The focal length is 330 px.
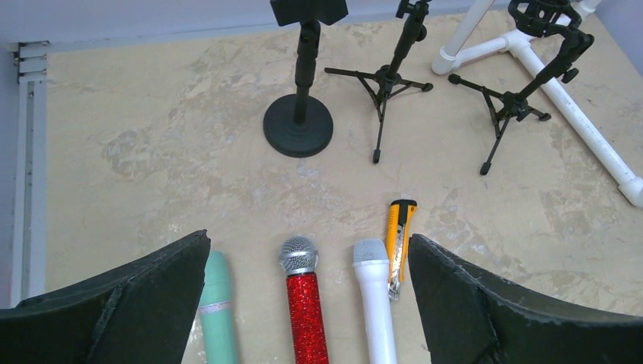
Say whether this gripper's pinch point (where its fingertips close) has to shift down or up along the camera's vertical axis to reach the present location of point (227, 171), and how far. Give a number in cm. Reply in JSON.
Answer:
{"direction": "up", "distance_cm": 4.4}

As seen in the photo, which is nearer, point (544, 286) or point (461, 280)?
point (461, 280)

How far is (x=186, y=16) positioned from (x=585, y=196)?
74.7cm

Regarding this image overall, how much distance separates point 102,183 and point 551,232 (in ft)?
2.214

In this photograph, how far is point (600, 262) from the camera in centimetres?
50.8

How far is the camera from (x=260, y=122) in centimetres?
51.3

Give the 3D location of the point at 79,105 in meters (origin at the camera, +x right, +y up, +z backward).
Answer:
(-0.369, 0.119, -0.481)

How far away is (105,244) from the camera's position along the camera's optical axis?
0.414 meters

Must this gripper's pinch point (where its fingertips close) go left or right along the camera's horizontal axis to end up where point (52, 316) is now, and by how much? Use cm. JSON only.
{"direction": "left", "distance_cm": 4.4}

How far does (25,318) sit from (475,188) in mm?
552

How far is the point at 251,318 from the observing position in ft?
1.336

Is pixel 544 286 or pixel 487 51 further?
pixel 487 51

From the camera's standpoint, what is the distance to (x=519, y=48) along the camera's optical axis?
628mm

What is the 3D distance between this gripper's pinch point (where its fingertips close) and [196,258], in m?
0.048

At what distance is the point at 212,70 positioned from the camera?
1.762 ft

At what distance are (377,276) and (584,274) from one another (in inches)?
13.63

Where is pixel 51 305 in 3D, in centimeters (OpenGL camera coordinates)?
(-5.7, -2.5, -6.6)

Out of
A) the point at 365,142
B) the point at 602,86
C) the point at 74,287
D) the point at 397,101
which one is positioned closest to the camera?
the point at 74,287

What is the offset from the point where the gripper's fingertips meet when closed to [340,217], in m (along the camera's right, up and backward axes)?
(0.027, -0.023, -0.325)

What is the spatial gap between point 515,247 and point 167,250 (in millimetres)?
522

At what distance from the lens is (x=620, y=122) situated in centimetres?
62.8

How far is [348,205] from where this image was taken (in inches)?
18.98

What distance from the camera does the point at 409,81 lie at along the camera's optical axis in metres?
0.534

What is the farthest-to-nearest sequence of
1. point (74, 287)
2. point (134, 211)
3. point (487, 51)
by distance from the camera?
1. point (487, 51)
2. point (134, 211)
3. point (74, 287)

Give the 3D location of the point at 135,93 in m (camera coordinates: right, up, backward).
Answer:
(-0.297, 0.141, -0.501)

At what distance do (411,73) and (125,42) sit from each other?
49.6cm

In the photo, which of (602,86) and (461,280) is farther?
(602,86)
